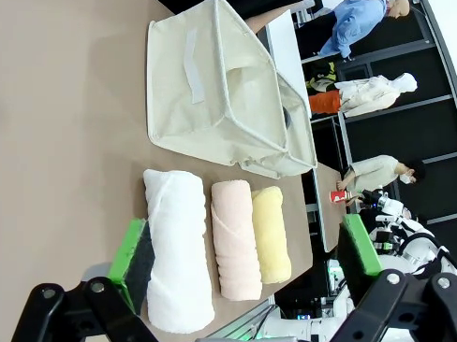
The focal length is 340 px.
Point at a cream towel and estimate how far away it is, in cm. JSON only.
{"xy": [232, 196], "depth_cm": 57.9}
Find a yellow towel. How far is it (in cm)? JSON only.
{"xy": [267, 215], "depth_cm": 70.7}
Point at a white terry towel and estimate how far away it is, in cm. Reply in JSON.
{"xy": [180, 289], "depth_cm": 36.7}
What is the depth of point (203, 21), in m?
0.503
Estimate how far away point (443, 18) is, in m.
3.627
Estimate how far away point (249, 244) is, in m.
0.569
